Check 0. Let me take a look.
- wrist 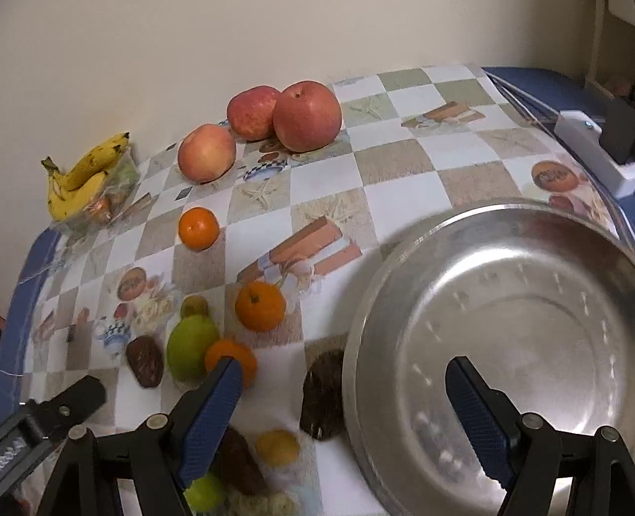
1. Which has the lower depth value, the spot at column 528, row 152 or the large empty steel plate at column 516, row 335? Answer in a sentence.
The large empty steel plate at column 516, row 335 is nearer.
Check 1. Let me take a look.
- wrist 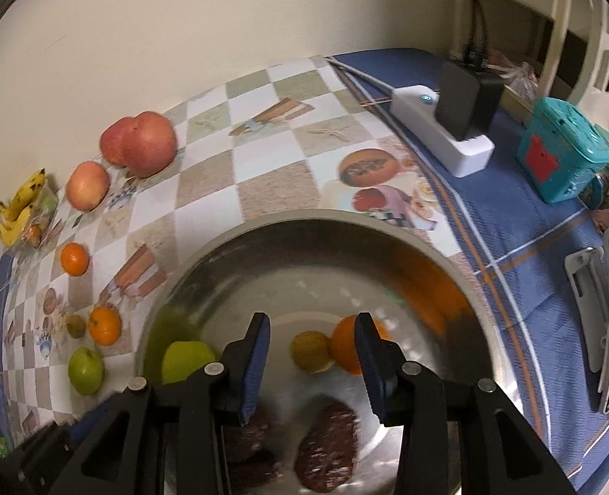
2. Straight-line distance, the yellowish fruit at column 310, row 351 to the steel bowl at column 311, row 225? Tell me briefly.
It comes to 8.0 centimetres.
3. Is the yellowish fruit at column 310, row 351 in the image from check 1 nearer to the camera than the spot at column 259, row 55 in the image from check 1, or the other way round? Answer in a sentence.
The yellowish fruit at column 310, row 351 in the image from check 1 is closer.
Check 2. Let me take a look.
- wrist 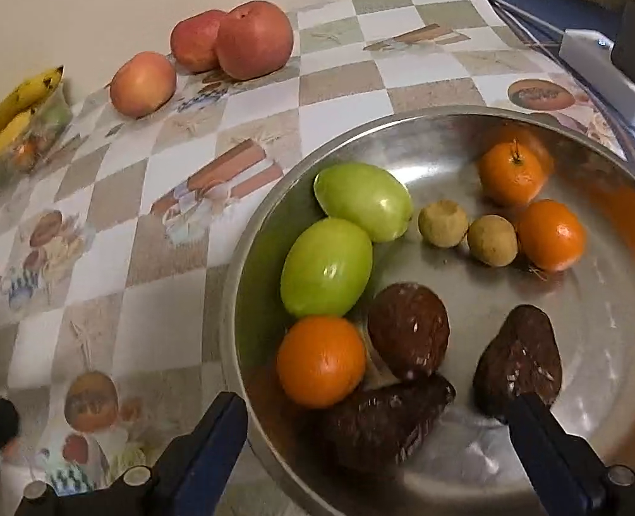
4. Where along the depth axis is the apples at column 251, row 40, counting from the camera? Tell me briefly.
30.9 centimetres from the camera.
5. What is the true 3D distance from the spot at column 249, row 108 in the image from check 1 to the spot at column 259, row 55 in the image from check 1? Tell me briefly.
That's roughly 12.6 centimetres.
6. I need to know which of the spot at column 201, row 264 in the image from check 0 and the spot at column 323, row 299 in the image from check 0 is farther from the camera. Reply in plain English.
Farther: the spot at column 201, row 264 in the image from check 0
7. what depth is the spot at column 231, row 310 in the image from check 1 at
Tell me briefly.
18.3 centimetres from the camera.
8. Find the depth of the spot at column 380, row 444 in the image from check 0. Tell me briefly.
That's 13.8 centimetres.
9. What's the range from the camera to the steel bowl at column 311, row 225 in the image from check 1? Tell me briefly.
It's roughly 17.2 centimetres from the lens.
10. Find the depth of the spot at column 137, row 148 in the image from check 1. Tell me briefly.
23.8 centimetres from the camera.
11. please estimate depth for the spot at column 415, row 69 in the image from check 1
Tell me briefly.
That's 30.3 centimetres.
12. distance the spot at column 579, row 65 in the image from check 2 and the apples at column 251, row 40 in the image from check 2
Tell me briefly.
Estimated: 29.5 centimetres.
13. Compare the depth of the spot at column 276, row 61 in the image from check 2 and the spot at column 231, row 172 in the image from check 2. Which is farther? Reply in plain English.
Probably the spot at column 276, row 61 in the image from check 2.
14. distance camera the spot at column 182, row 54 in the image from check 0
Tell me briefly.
I'd say 34.6 centimetres.
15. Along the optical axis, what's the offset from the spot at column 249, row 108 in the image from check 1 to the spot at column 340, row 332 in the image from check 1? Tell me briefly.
Close to -16.6 centimetres.
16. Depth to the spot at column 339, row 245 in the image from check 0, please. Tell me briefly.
Looks like 23.8 centimetres.
